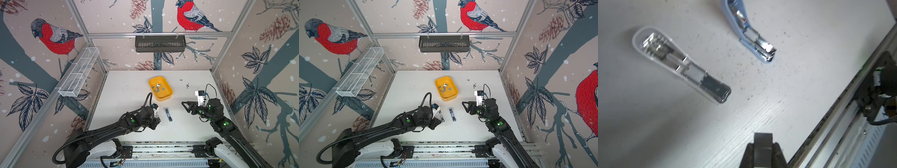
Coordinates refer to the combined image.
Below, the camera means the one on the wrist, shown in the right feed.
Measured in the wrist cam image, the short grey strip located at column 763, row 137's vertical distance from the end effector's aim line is 1.0 cm up.
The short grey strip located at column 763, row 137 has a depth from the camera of 9.0 cm.
